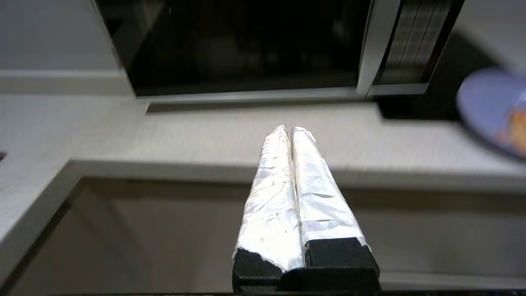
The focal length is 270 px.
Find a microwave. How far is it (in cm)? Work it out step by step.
Position in the image: (207, 50)
Endpoints: (114, 51), (441, 51)
Span in the image = 441 - 114 = 327 px
Actual span ≈ 49.7 cm
Distance = focal length × actual span / span in the image = 270 × 49.7 / 327 = 41.0 cm
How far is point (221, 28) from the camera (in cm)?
38.0
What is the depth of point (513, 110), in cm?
43.4
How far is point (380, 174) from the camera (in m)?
0.37
